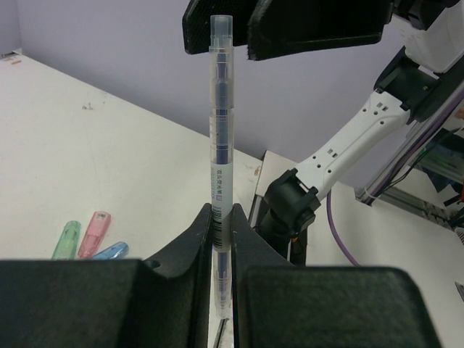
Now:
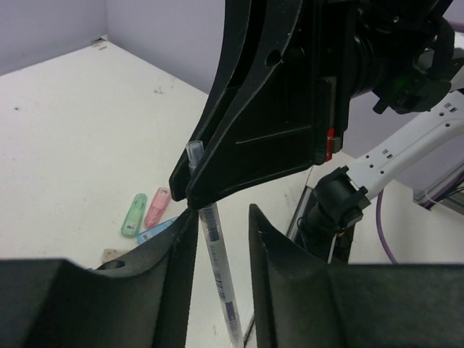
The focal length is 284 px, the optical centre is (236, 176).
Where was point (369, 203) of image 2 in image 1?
[319, 204]
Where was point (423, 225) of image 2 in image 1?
[367, 221]
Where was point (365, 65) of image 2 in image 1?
moved
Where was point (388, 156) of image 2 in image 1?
[334, 155]
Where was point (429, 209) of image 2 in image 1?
[370, 205]
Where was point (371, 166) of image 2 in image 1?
[319, 166]
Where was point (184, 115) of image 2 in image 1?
[119, 131]
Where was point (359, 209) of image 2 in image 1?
[311, 210]
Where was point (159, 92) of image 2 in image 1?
[88, 108]
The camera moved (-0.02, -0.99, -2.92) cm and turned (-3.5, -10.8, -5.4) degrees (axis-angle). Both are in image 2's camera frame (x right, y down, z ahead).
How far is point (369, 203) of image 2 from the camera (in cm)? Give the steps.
Match in image 1: (319, 204)
Lens distortion: small
With the camera's turn undone = (319, 204) rotated by (3.5, 10.8, 5.4) degrees = (378, 199)
Shift in x = 378 - 369 = 9 px, too small to triangulate
Estimated depth: about 45.9 cm
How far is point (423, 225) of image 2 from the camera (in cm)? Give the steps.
Match in image 1: (367, 221)
Lens distortion: small
With the camera's turn undone = (367, 221) rotated by (3.5, 10.8, 5.4) degrees = (432, 223)
Shift in x = 432 - 423 = 9 px, too small to triangulate
Estimated depth: about 67.2 cm
